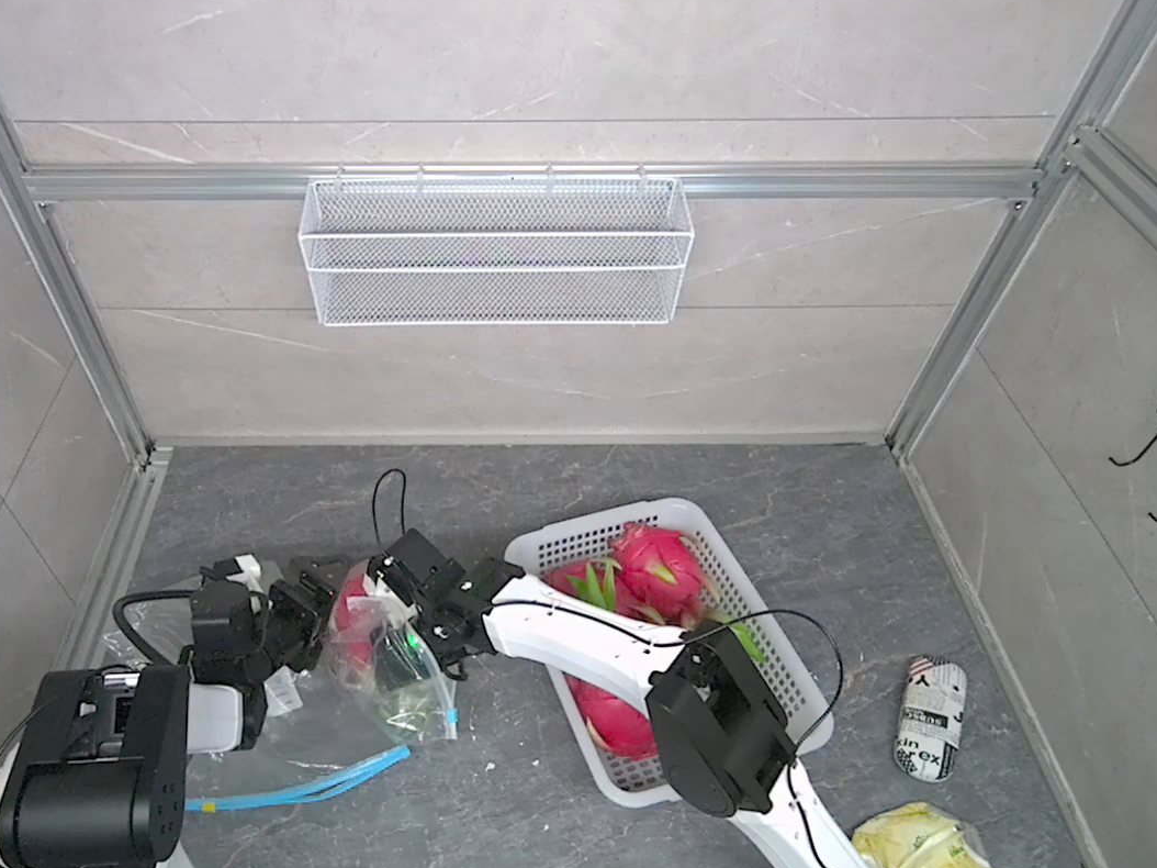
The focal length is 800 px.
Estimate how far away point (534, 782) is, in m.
0.893
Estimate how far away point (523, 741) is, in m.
0.925
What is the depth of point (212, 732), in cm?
69.5
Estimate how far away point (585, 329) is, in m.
1.100
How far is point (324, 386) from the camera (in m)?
1.196
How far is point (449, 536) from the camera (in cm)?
111.5
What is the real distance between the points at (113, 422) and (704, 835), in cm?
98.6
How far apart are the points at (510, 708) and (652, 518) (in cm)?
29.9
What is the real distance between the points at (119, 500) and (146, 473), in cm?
6.2
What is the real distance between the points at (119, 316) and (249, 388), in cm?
19.8
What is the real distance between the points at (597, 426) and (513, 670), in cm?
43.9
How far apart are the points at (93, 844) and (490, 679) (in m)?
0.558
